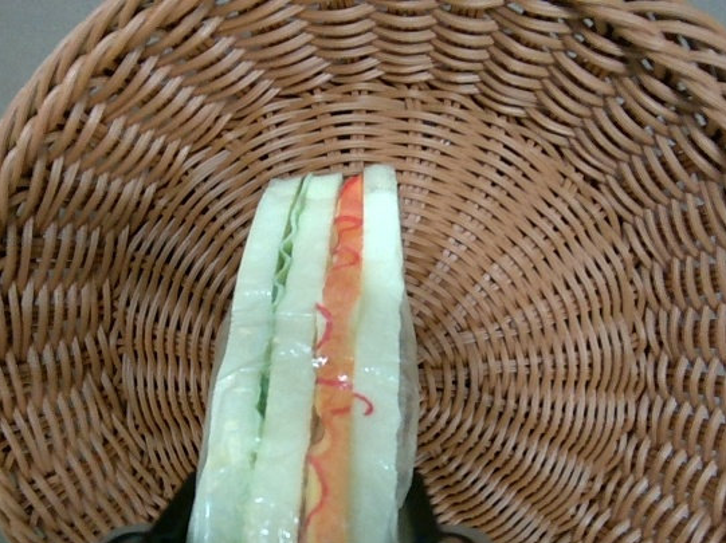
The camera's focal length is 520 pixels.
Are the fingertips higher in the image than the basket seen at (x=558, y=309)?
no
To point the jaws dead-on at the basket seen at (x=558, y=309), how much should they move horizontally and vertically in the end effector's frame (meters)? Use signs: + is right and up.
[0.094, 0.053]
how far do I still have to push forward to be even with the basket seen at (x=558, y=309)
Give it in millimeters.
46
